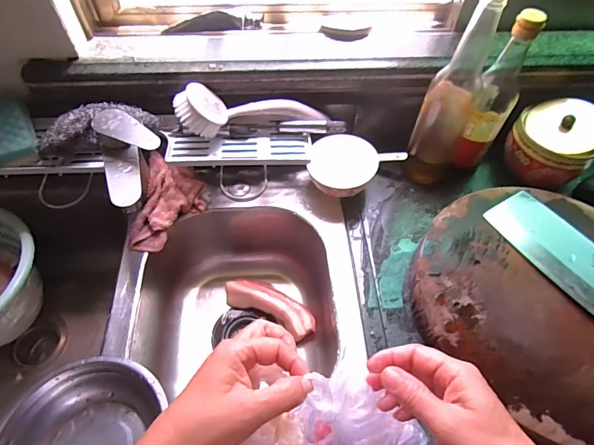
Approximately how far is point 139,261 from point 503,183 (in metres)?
0.582

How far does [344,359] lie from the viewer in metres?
0.472

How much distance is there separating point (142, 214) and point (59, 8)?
28.3cm

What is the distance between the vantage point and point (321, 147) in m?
0.572

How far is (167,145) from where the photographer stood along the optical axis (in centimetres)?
55.8

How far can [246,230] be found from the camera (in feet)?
2.124

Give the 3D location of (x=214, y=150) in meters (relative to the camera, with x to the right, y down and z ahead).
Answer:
(-0.119, -0.104, 0.558)

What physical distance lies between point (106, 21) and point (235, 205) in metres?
0.358

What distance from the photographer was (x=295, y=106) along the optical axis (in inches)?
22.47

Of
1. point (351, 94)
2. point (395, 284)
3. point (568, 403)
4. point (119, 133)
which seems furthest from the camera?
point (351, 94)

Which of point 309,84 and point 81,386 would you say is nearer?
point 81,386

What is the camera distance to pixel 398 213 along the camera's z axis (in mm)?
602

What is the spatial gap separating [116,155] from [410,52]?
433mm

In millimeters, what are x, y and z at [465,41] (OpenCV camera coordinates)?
(209, -224, 479)

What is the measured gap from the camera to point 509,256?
511 mm

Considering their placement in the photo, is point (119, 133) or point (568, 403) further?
point (119, 133)

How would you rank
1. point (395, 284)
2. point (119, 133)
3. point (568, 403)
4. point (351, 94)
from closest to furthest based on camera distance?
point (568, 403)
point (119, 133)
point (395, 284)
point (351, 94)

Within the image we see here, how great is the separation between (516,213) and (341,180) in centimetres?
25.2

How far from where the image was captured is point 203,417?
253 millimetres

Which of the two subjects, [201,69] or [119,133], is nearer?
[119,133]

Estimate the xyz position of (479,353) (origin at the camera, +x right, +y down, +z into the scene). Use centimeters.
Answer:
(20.5, 14.8, 43.4)

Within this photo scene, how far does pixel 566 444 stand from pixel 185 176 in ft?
1.869

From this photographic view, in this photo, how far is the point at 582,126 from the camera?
0.575 m
